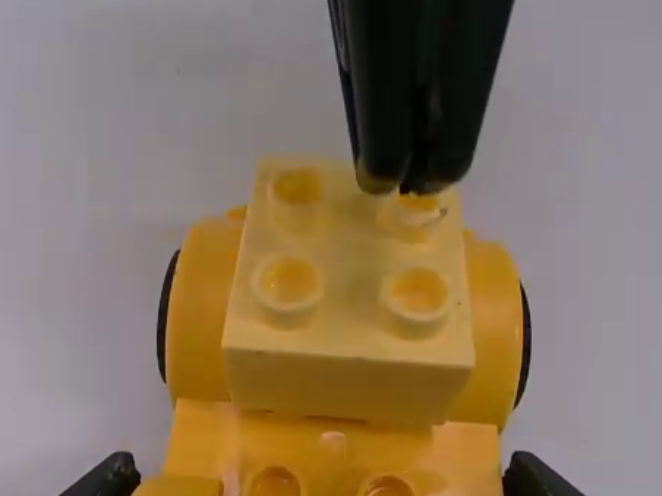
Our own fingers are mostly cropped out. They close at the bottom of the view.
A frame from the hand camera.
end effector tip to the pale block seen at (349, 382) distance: 2.9 cm.
